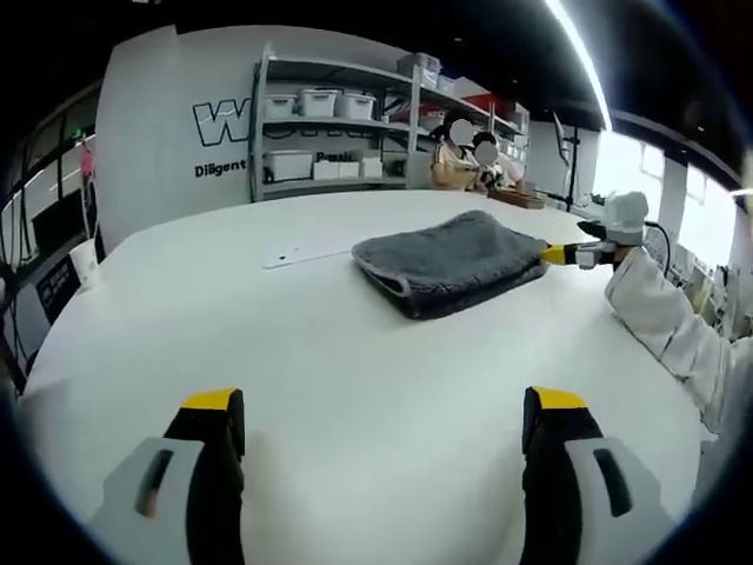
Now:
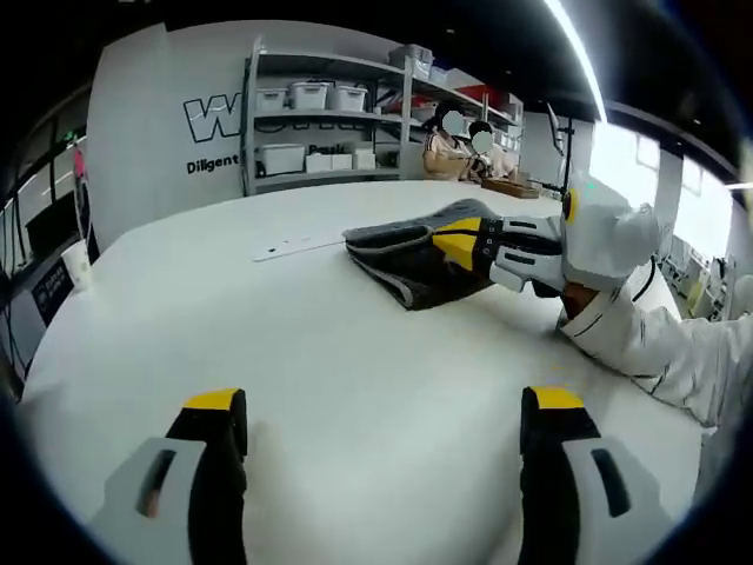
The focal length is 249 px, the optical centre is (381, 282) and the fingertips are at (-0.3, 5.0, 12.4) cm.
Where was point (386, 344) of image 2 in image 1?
[392, 352]
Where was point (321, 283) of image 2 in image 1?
[327, 291]
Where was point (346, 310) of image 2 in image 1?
[353, 318]
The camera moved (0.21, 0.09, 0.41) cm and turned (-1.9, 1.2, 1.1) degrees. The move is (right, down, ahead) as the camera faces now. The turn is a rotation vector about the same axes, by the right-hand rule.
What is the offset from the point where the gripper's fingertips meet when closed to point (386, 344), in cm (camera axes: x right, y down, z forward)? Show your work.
Match in image 1: (392, 352)
Lens distortion: small
With the camera's turn undone = (392, 352) rotated by (1.9, -1.2, -1.1) degrees = (388, 343)
Disparity in x = 388 - 386 = 2 px, too small to triangulate
Depth by eye ~ 19.1 cm
Right of the camera = (x - centre x) * depth / focal length = (386 - 381) * 19.1 / 249 = 0.4 cm
Down from the camera = (y - centre y) * depth / focal length = (344 - 282) * 19.1 / 249 = 4.8 cm
Offset = (right, down, depth) - fingertips = (0.4, 4.8, 19.1) - (-0.3, 5.0, 12.4) = (0.7, -0.2, 6.7) cm
Between the fingers? no
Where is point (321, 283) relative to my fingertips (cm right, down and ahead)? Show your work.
Match in image 1: (327, 291)
Lens distortion: small
With the camera's turn undone = (327, 291) rotated by (1.9, -1.2, -1.1) degrees = (322, 284)
Disparity in x = 322 - 321 = 1 px, too small to triangulate
Depth by eye ~ 26.8 cm
Right of the camera = (x - centre x) * depth / focal length = (321 - 381) * 26.8 / 249 = -6.5 cm
Down from the camera = (y - centre y) * depth / focal length = (283 - 282) * 26.8 / 249 = 0.1 cm
Offset = (right, down, depth) - fingertips = (-6.5, 0.1, 26.8) - (-0.3, 5.0, 12.4) = (-6.2, -4.9, 14.4) cm
Between the fingers? no
